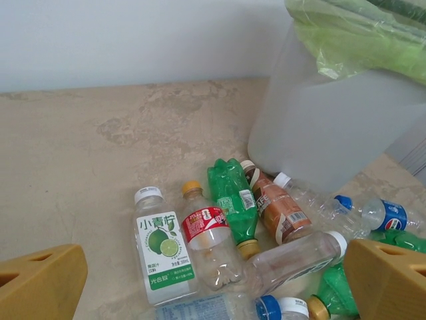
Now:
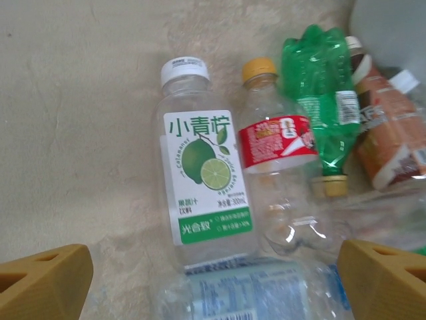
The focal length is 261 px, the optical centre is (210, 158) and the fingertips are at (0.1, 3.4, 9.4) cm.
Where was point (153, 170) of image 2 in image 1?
[132, 257]
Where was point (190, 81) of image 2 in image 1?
[151, 199]
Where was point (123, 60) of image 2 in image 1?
[111, 194]
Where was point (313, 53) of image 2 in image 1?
[221, 173]
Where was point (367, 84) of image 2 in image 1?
[258, 184]
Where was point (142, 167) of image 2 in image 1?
[125, 256]
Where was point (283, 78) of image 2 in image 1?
[210, 189]
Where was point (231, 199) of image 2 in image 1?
[180, 261]
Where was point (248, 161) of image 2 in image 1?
[188, 237]
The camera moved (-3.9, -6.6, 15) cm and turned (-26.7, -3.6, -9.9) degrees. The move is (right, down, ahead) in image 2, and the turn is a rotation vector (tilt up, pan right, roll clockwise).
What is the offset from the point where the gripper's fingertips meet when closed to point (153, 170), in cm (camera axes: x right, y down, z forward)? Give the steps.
Match in image 1: (132, 257)
Lens distortion: small
Without the rotation = (132, 257) rotated by (26.7, 3.6, 9.9) degrees = (149, 119)
Parallax in y = 119 - 170 = -51 px
Pixels from centre = 119 - 158 = -39 px
Depth = (focal length × move down - pixels from centre × move ahead) / parallax = (261 × (-6.6) - (-39) × 15) / (-51) = (-1722.6 - (-585)) / (-51) = -1137.6 / (-51) = 22.3 cm
Right of the camera = (x - centre x) × depth / focal length = (153 - 210) × 22.3 / 261 = -4.9 cm
Down from the camera = (y - centre y) × depth / focal length = (170 - 158) × 22.3 / 261 = 1.0 cm
Offset = (right, down, depth) - fingertips = (-4.9, 1.0, 22.3) - (0.1, 3.4, 9.4) = (-5.0, -2.4, 12.9) cm
If I closed now, would that point be between the fingertips? no
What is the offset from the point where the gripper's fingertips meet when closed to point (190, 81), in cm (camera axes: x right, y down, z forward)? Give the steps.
Match in image 1: (151, 199)
Lens distortion: small
Without the rotation = (151, 199) rotated by (26.7, 3.6, 9.9) degrees = (170, 65)
Parallax in x = 170 - 190 = -20 px
Pixels from centre = 170 - 210 = -40 px
Depth = (focal length × move right - pixels from centre × move ahead) / parallax = (261 × (-3.9) - (-40) × 15) / (-20) = (-1017.9 - (-600)) / (-20) = -417.9 / (-20) = 20.9 cm
Right of the camera = (x - centre x) × depth / focal length = (190 - 210) × 20.9 / 261 = -1.6 cm
Down from the camera = (y - centre y) × depth / focal length = (81 - 158) × 20.9 / 261 = -6.2 cm
Offset = (right, down, depth) - fingertips = (-1.6, -6.2, 20.9) - (0.1, 3.4, 9.4) = (-1.7, -9.6, 11.5) cm
If I closed now, would that point be between the fingertips? no
